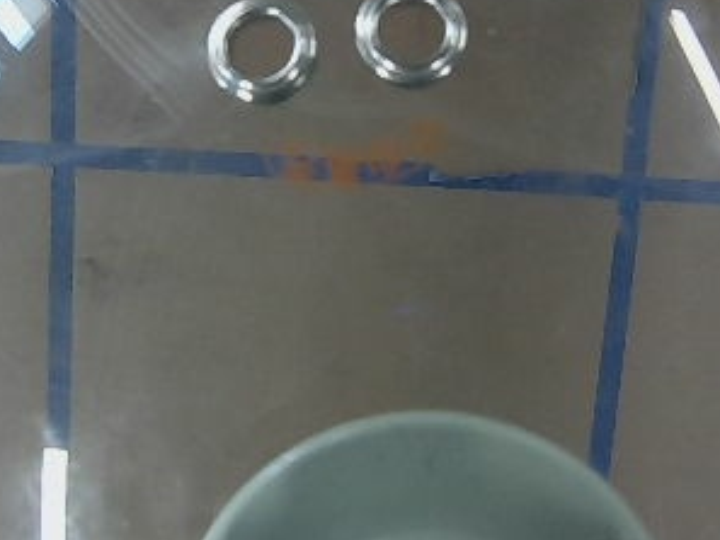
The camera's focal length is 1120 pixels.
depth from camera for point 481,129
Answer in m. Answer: roughly 0.389 metres
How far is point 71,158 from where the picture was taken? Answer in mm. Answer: roughly 264 millimetres
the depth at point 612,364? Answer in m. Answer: roughly 0.475 metres
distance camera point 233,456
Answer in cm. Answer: roughly 45.8 centimetres
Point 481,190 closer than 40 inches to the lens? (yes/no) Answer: yes
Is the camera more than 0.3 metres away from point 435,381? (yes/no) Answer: yes
